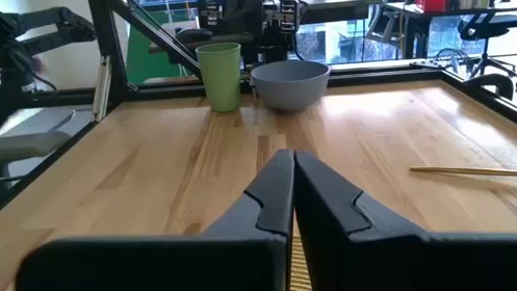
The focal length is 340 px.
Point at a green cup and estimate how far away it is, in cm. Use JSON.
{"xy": [217, 55], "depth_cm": 61.8}
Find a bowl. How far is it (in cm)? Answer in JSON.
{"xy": [289, 97], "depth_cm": 61.0}
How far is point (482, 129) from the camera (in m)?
0.517
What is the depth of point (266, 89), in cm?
61.9
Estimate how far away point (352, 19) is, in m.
1.140
